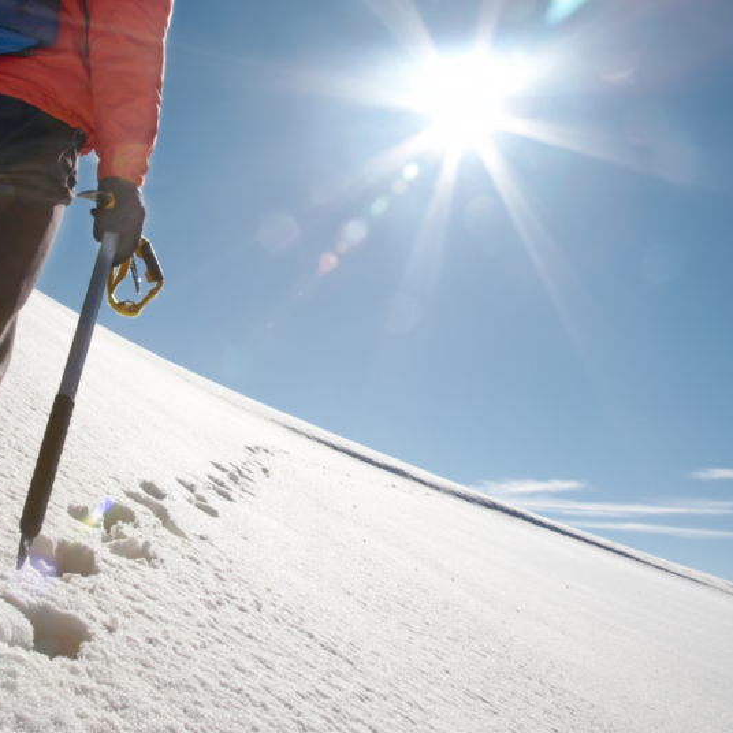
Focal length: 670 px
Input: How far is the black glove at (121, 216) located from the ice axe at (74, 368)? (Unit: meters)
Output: about 0.260 m
